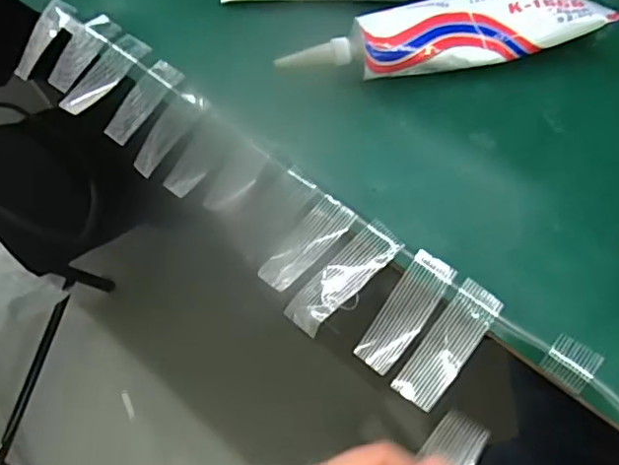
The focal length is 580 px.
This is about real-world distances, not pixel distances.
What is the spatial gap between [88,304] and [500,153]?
976 mm

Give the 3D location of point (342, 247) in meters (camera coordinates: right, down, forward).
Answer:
(0.016, 0.007, 0.275)

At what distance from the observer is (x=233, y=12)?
0.346 m

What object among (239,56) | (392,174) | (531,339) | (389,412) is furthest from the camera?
(389,412)

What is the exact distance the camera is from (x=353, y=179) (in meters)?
0.288

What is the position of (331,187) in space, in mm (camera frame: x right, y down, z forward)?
(11, -22, 288)

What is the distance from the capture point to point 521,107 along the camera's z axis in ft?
0.984

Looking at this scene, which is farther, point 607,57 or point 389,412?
point 389,412

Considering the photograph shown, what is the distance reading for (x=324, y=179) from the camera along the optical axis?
0.954 feet

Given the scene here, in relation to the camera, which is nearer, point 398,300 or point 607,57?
point 398,300

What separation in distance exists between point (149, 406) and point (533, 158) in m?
0.863

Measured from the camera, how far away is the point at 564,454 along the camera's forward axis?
428 millimetres

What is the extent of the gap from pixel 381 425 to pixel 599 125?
72.6 centimetres

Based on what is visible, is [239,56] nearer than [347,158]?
No

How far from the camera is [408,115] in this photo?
0.299 meters

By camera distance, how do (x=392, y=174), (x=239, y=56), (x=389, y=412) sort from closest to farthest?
(x=392, y=174)
(x=239, y=56)
(x=389, y=412)

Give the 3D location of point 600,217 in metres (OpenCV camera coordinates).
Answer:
(0.139, -0.007, 0.271)

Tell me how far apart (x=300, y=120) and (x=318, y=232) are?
0.066 m

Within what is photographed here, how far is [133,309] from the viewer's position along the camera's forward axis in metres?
1.119

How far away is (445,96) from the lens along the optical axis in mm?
305

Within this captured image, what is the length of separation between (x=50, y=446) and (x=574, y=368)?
97.8cm

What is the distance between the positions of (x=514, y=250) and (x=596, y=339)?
0.052m

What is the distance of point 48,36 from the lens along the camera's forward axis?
349mm
